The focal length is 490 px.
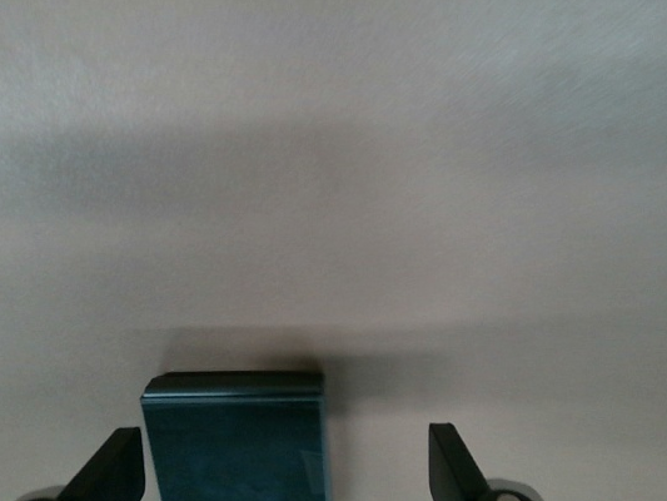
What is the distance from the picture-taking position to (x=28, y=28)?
0.165 m

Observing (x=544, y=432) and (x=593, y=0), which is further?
(x=544, y=432)

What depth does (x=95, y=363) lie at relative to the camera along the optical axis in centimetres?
20.2

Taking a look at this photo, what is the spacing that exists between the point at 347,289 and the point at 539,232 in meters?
0.073

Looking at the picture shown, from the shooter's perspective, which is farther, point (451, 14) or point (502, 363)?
point (502, 363)

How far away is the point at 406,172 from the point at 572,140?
0.057m

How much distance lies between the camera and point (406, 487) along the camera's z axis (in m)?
0.211

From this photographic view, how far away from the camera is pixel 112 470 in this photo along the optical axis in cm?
12.4

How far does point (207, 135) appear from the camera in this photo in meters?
0.173

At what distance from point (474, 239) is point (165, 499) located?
0.154 metres

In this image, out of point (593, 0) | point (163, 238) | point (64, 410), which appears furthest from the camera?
point (64, 410)

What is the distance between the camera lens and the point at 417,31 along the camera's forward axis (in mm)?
160

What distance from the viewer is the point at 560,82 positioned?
0.531ft

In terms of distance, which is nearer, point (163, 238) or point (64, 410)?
point (163, 238)

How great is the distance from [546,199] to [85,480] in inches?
6.50

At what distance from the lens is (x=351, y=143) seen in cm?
17.1

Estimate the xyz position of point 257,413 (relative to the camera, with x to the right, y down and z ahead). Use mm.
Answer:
(-27, 58, 171)

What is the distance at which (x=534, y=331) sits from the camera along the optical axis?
0.187m

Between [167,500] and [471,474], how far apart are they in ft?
0.412

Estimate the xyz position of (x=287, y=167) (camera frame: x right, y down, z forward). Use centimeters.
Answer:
(-1.7, -3.0, 17.4)

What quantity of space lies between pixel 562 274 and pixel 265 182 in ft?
0.375

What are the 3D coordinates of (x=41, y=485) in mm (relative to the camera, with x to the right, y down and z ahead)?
(-137, 110, 219)

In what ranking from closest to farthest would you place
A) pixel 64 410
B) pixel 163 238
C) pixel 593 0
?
pixel 593 0 → pixel 163 238 → pixel 64 410
